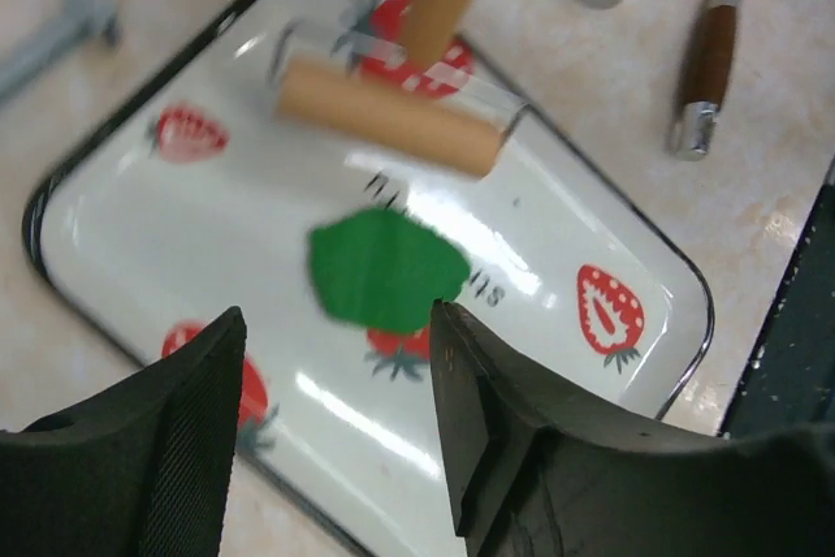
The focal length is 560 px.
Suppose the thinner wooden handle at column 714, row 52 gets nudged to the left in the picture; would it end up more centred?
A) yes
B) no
A
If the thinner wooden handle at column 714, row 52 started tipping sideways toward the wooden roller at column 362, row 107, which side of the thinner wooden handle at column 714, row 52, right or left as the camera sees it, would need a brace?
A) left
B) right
A
